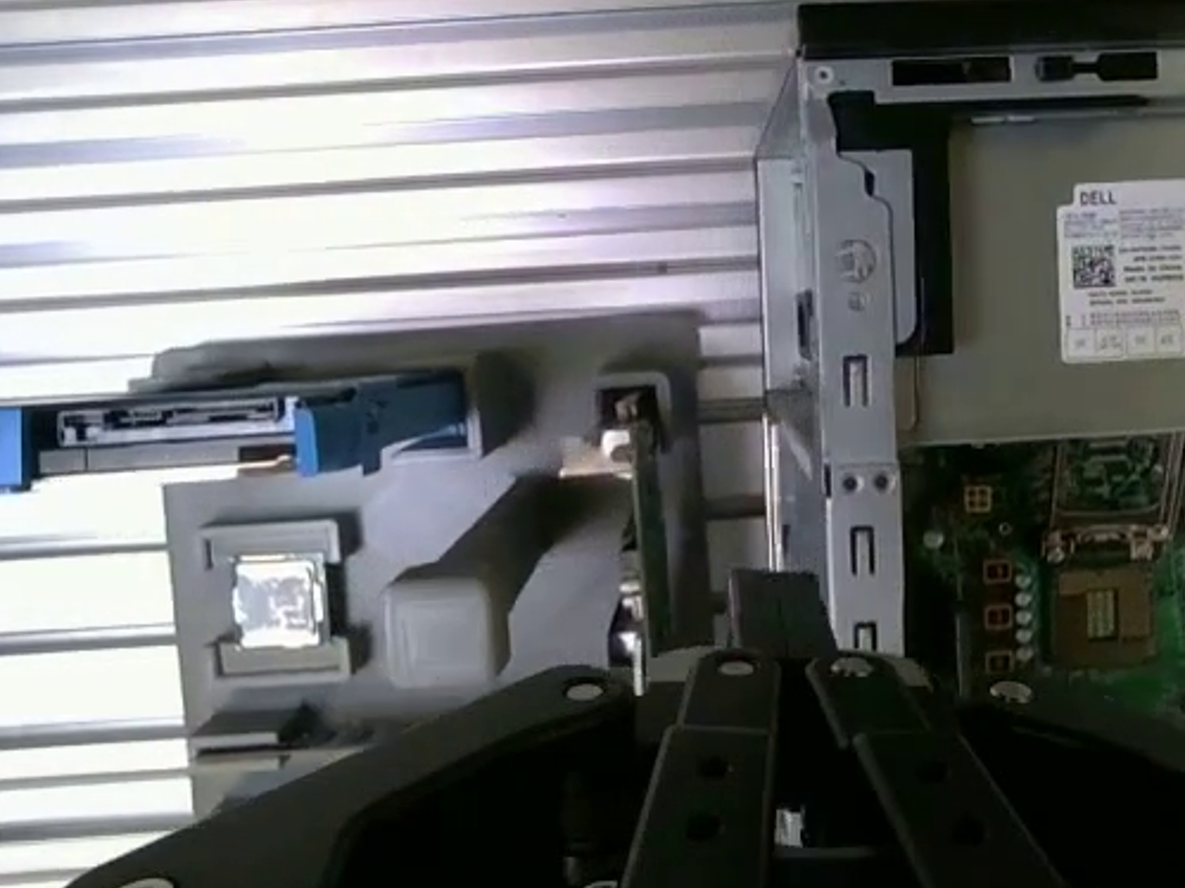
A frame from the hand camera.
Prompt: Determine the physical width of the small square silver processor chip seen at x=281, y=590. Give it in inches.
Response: ~1.4 inches

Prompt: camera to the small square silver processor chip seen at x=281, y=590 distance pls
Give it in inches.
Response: ~14.2 inches

